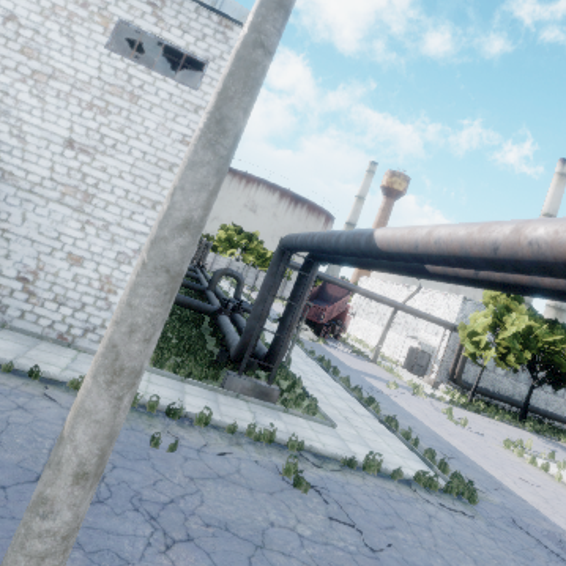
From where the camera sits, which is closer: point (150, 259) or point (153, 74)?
point (150, 259)

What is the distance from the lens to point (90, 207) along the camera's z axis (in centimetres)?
1551

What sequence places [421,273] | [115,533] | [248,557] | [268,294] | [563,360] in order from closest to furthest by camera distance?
[115,533], [248,557], [421,273], [268,294], [563,360]

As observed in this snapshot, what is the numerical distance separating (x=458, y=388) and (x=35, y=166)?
37844 millimetres

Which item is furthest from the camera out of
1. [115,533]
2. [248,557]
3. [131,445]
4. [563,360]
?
[563,360]

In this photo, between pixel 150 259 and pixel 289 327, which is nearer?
pixel 150 259

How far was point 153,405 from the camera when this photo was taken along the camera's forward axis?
12495 mm

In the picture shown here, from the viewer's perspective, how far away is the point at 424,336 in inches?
1839

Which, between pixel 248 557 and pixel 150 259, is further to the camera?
pixel 248 557

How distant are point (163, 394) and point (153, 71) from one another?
31.2 feet

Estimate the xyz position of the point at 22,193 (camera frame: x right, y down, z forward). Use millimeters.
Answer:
(-7284, -2670, 15158)

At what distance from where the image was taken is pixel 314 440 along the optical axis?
584 inches

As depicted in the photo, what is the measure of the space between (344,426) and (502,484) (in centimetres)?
580

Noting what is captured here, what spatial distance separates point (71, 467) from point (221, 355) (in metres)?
16.0

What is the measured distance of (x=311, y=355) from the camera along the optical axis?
31684 mm

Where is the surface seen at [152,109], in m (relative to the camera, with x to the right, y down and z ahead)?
(-3.94, -5.39, 15.54)

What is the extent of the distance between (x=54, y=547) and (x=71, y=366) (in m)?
9.99

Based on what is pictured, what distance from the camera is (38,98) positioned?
15.0m

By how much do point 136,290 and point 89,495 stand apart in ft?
5.28

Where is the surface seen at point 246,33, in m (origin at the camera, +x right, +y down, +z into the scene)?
(-0.31, -2.19, 4.25)

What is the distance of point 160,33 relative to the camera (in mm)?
15366

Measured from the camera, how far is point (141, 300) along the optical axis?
4.22 meters

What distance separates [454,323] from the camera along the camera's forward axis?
40423mm
